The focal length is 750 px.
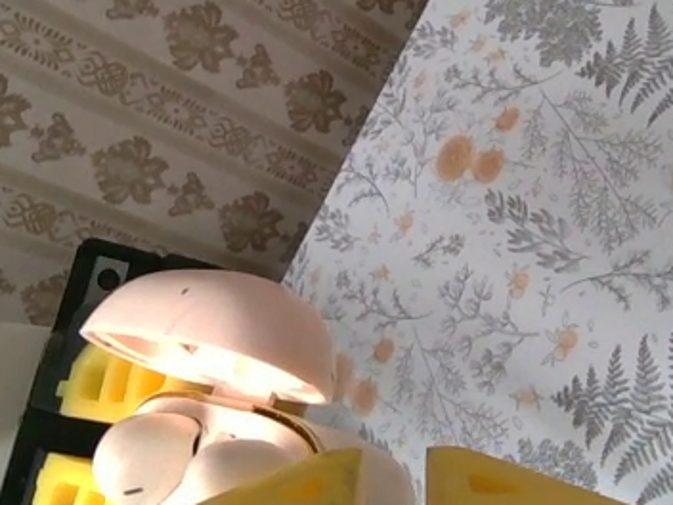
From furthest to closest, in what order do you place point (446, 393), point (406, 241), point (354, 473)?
point (406, 241), point (446, 393), point (354, 473)

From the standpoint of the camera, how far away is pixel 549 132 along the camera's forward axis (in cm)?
52.5

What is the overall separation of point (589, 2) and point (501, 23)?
8.8 cm

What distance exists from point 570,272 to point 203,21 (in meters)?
0.414

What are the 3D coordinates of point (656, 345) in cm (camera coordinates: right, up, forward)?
(18.1, -5.2, 41.3)

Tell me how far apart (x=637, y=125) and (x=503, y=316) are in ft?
0.507

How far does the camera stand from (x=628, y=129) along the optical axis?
0.473m

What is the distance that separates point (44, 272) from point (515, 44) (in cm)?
46.7

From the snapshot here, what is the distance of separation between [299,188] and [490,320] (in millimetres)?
337

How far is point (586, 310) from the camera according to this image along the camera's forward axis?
17.97 inches

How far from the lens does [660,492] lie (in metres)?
0.387

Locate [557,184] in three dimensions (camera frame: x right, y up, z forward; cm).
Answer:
(15.3, 4.7, 50.6)

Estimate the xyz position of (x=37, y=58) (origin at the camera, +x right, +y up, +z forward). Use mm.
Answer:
(-252, 165, 636)

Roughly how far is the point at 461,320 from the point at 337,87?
0.337 metres

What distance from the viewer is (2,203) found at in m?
0.668

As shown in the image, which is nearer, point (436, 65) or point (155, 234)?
point (436, 65)

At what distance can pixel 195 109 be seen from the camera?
714mm

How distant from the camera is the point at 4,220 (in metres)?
0.674

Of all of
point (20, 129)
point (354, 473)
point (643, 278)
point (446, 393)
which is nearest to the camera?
point (354, 473)

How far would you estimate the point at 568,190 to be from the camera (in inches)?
19.53

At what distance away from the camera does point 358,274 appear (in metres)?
0.646

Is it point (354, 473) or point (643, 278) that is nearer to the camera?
point (354, 473)

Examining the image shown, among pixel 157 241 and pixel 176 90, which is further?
pixel 157 241
